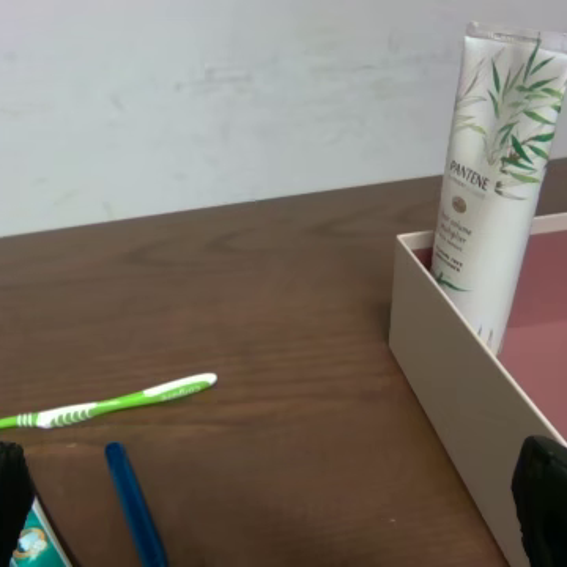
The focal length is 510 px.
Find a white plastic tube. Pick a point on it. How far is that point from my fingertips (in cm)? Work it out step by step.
Where the fingertips would meet: pixel (254, 465), depth ~ 9.5 cm
White plastic tube: pixel (515, 60), depth ~ 22.8 cm
Ahead = object depth - fingertip depth = 22.8 - 9.5 = 13.3 cm
Right of the fingertips ~ 11.6 cm
Down from the fingertips ~ -13.5 cm
Total distance = sqrt(ahead**2 + right**2 + down**2) = sqrt(13.3**2 + 11.6**2 + (-13.5)**2) = 22.2 cm
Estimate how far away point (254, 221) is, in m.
0.574
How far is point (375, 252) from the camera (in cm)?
49.5
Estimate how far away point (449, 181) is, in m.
0.279
